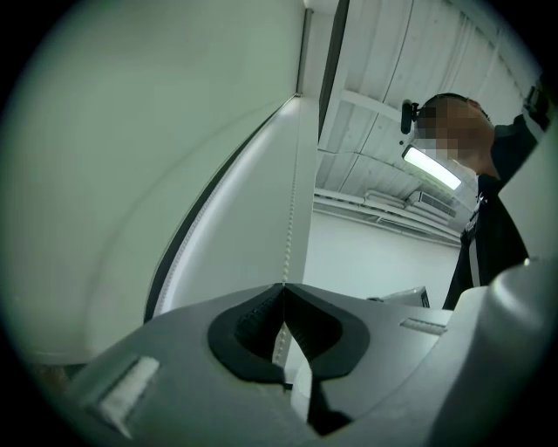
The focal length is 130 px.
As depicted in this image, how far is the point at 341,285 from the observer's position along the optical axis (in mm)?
1583

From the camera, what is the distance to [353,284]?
62.38 inches

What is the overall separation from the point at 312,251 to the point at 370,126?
5.615 ft

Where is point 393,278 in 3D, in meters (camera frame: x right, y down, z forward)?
(1.794, 0.905, 1.572)

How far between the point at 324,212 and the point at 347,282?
1.08 meters

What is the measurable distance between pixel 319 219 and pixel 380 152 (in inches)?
49.68

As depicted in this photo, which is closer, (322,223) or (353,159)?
(353,159)

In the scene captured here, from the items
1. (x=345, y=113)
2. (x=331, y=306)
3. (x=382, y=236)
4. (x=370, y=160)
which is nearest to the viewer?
(x=331, y=306)

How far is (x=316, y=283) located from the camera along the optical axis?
1.58 m

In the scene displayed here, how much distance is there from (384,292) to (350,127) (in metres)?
2.26

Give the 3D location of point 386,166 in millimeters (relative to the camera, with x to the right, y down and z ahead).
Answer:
(1440, -733, 1393)

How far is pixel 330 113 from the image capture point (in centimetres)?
99.9

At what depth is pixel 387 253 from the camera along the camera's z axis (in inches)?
69.08

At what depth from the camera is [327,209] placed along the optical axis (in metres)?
1.98

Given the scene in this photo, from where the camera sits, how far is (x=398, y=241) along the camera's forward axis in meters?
1.84

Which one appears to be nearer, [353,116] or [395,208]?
[353,116]

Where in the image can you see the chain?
(291, 209)

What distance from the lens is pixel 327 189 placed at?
202.8cm
